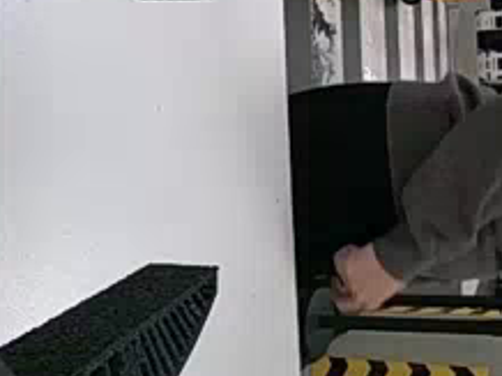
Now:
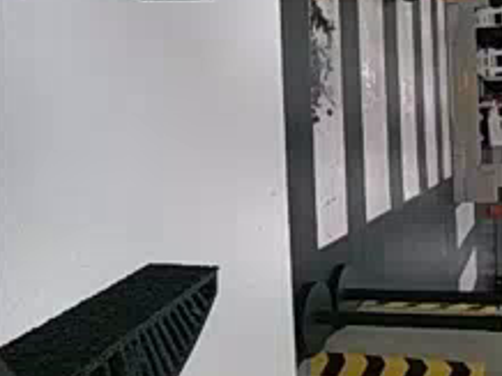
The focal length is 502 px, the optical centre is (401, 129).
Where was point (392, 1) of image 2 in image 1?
[394, 4]
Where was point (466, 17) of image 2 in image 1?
[467, 20]
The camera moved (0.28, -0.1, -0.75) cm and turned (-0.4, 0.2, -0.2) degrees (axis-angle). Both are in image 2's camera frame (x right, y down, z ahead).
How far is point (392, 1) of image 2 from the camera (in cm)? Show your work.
In image 1: (394, 4)
Lens distortion: small
Without the rotation = (394, 4) rotated by (0.4, -0.2, 0.2) degrees = (393, 0)
Parallax in x = 393 - 392 = 1 px, too small to triangulate
Estimated depth ≈ 392.7 cm
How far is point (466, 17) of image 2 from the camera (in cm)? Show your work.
In image 1: (467, 20)
Lens distortion: small
Without the rotation = (467, 20) rotated by (0.4, -0.2, 0.2) degrees = (466, 17)
Parallax in x = 466 - 466 = 0 px, too small to triangulate
Estimated depth ≈ 759.6 cm
